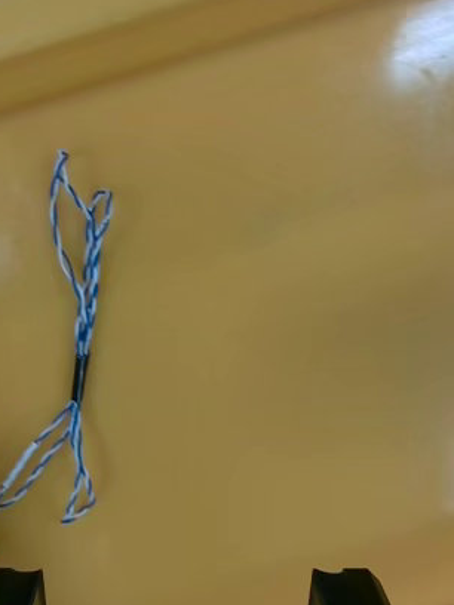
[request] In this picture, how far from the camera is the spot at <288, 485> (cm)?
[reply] 25.7 centimeters.
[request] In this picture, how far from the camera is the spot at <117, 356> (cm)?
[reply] 23.4 centimeters.
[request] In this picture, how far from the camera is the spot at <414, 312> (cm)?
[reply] 24.5 centimeters.
